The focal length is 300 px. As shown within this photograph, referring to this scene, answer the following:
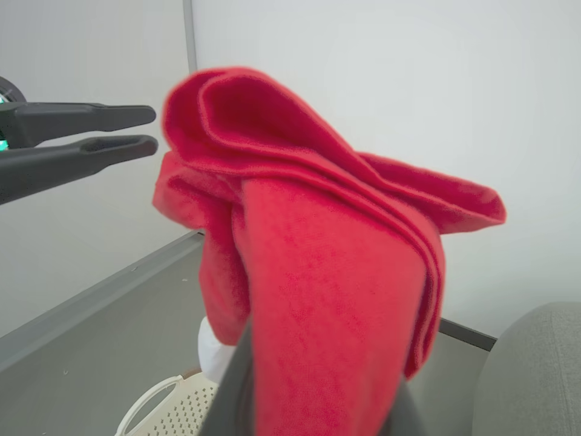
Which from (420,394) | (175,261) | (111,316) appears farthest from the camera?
(175,261)

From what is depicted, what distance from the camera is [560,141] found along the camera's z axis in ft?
1.730

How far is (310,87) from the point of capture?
75.0 centimetres

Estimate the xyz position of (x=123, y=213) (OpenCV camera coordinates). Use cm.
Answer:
(-47.4, -1.3, 85.8)

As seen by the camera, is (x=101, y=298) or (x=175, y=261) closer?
(x=101, y=298)

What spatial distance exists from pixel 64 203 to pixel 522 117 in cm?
100.5

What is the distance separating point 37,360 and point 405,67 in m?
1.042

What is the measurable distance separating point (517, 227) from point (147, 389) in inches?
33.69

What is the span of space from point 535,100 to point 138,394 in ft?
3.183

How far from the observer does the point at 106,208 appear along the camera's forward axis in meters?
0.808

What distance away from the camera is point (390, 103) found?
2.176 ft

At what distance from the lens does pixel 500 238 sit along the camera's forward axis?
643 mm

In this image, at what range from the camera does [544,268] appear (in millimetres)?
616

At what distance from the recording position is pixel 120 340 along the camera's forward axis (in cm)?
73.9

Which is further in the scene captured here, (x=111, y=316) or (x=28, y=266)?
(x=111, y=316)

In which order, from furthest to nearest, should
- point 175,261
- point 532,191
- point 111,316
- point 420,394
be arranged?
point 175,261 > point 111,316 > point 420,394 > point 532,191

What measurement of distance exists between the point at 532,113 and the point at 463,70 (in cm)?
15.0

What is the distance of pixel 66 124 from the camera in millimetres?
176

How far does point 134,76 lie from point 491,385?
3.227 feet

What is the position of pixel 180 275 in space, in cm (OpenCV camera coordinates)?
(-35.1, 18.3, 96.5)

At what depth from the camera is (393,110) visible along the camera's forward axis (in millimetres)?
666

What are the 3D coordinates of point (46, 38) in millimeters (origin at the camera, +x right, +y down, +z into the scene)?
(-491, -362, 588)

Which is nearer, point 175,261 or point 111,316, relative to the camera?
point 111,316
